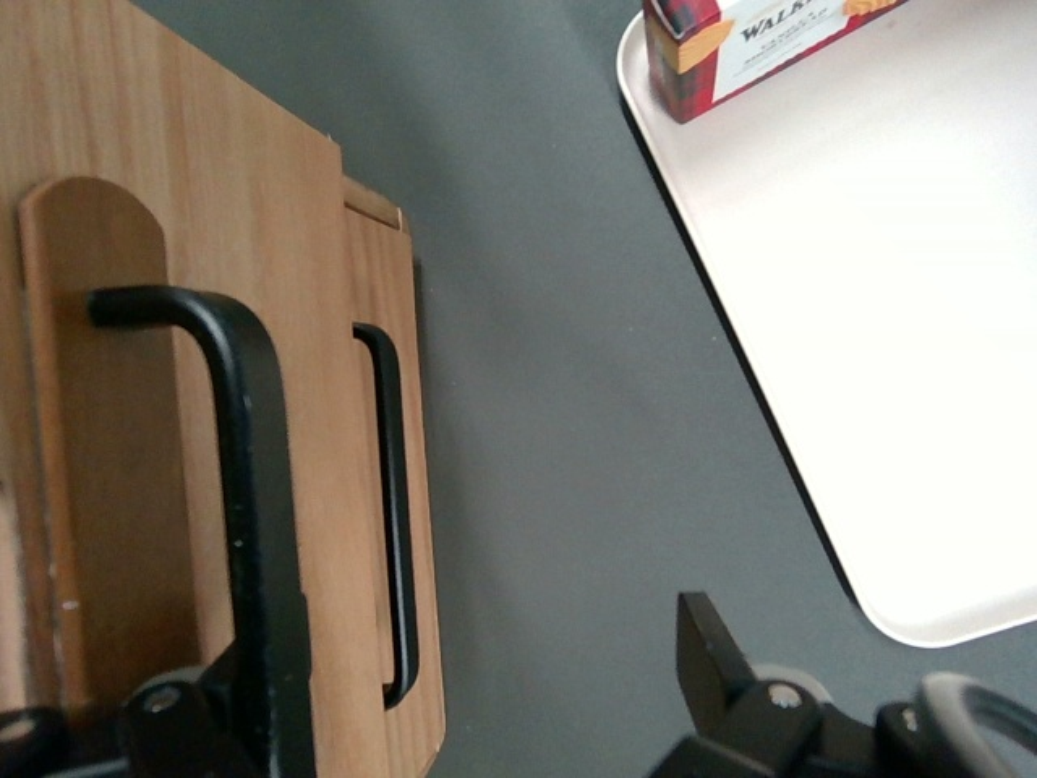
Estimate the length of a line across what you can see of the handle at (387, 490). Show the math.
Actual span: about 15.8 cm
Edges: (374, 326), (405, 694)
Span in the image = sqrt((405 - 374)^2 + (694 - 326)^2) = 369 px
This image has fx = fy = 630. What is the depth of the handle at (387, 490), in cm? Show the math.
Distance = focal length * actual span / span in the image = 630 * 15.8 / 369 = 27.0 cm
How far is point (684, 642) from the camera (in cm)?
13.1
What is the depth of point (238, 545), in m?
0.116
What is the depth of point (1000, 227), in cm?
31.8
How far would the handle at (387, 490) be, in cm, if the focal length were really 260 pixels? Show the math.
Distance = focal length * actual span / span in the image = 260 * 15.8 / 369 = 11.1 cm
